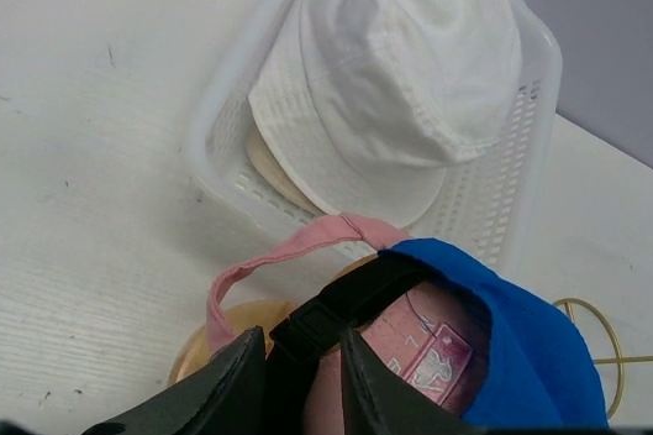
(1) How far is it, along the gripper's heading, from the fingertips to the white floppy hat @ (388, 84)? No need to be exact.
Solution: Around 22 cm
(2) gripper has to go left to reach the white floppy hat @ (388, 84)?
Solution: No
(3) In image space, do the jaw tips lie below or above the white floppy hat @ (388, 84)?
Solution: Below
